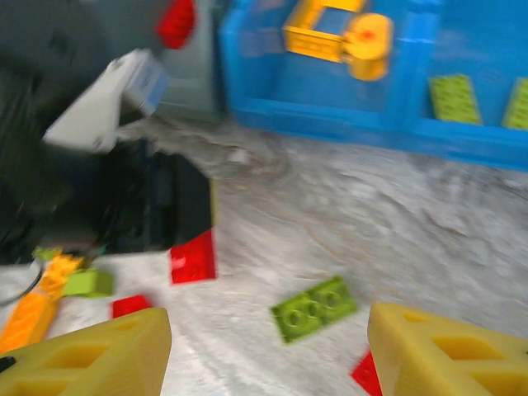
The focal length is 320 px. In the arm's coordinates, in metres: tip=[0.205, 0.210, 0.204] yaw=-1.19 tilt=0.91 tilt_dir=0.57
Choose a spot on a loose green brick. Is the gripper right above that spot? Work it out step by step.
Loose green brick: at (313, 308)
Spot straight below the gripper: (325, 340)
Offset right in the picture ≈ -0.005 m
Offset up in the picture ≈ 0.022 m
Picture right, in the arm's axes = (cos(yaw), sin(yaw)) = (cos(-1.19), sin(-1.19)) = (0.372, -0.928)
Picture up, in the arm's axes = (-sin(yaw), cos(yaw)) = (0.928, 0.372)
Move = offset right * picture right + offset up * picture up = -0.005 * (0.372, -0.928) + 0.022 * (0.928, 0.372) = (0.019, 0.013) m
Target = tip + move = (0.205, 0.210) + (0.019, 0.013) = (0.224, 0.223) m
Length of the move = sqrt(0.019^2 + 0.013^2) = 0.023 m
Lined up (within 0.02 m)? 0.023 >= 0.02, so no
